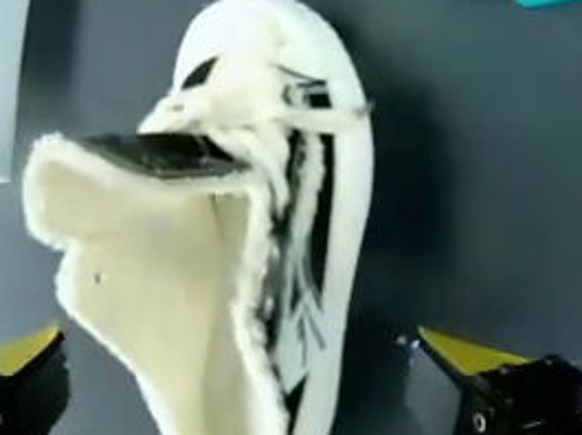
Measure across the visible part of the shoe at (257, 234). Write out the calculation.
Physical size ≈ 15.4 cm
Edge pixels: (105, 346), (373, 150)
Size in the image = √((373 − 105)² + (346 − 150)²) = 332 px
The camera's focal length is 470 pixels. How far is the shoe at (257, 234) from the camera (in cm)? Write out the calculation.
Distance = focal length × physical size ÷ size in the image = 470 × 15.4 ÷ 332 = 21.8 cm
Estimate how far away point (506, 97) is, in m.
0.20
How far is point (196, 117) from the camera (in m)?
0.18
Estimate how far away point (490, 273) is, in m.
0.20
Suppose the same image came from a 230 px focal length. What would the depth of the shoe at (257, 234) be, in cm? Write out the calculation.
Distance = focal length × physical size ÷ size in the image = 230 × 15.4 ÷ 332 = 10.7 cm
